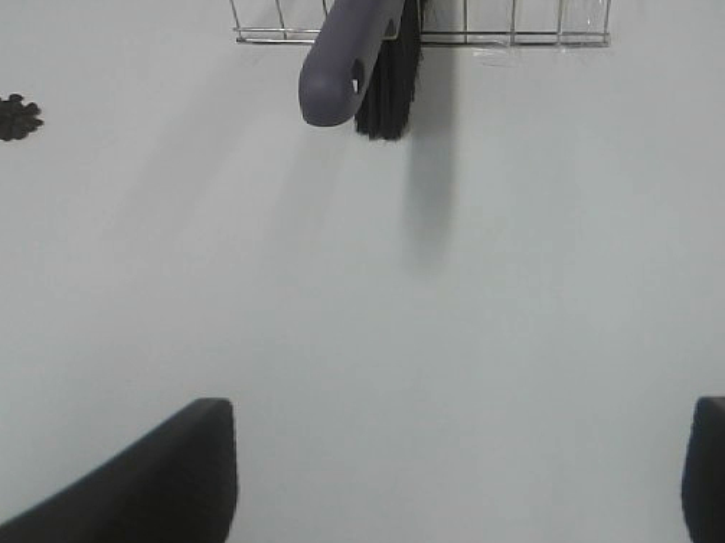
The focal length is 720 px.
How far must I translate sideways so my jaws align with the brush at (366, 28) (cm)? Estimate: 4.2cm to the left.
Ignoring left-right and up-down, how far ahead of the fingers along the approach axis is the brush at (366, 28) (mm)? Roughly 292mm ahead of the tips.
